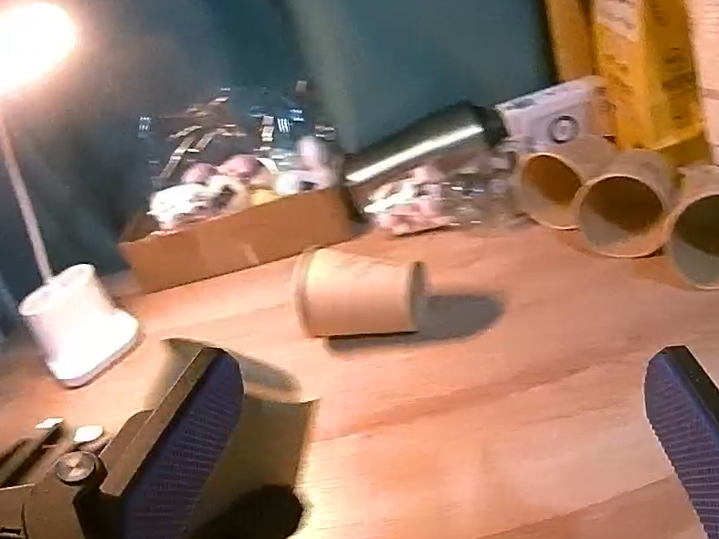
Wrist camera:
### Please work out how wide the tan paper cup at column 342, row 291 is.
2.3 inches

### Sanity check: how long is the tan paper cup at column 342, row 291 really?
3.8 inches

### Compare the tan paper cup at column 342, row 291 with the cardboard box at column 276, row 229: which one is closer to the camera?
The tan paper cup

